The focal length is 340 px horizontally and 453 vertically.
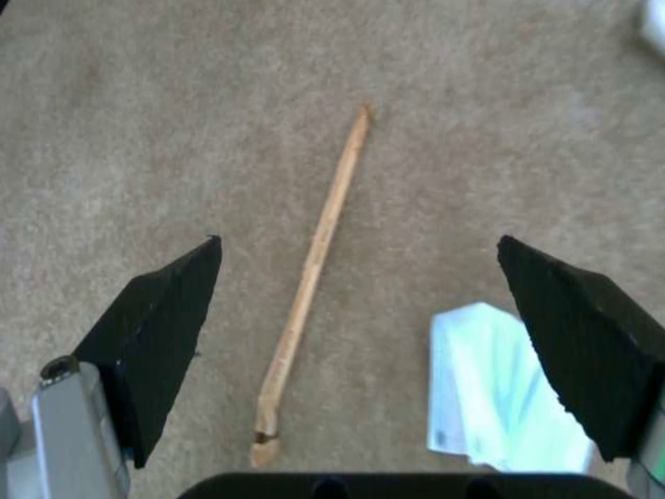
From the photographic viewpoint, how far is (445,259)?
31.0 cm

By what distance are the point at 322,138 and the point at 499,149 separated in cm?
17.9

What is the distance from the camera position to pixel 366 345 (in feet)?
0.968

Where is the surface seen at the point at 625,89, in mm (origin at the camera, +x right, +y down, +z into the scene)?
(291, -119, 332)

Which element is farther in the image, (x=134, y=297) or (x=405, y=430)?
(x=405, y=430)

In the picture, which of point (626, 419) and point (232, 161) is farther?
point (232, 161)

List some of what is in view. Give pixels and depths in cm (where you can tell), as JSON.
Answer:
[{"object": "folded paper scrap", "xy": [489, 391]}, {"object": "wooden stick", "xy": [313, 278], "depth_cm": 29.8}]

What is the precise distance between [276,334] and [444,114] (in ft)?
0.792

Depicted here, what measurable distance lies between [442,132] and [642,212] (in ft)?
0.594

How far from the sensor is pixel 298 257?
32.1 centimetres

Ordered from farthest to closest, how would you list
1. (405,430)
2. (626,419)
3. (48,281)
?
(48,281)
(405,430)
(626,419)

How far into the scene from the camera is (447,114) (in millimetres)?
357

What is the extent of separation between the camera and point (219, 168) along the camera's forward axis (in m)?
0.363

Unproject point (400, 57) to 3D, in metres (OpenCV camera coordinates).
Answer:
(0.078, -0.164, 0.387)

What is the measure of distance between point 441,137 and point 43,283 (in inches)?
16.47

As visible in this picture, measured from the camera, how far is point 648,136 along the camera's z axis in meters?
0.314

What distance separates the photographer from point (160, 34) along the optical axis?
43.1cm

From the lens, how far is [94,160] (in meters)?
0.382
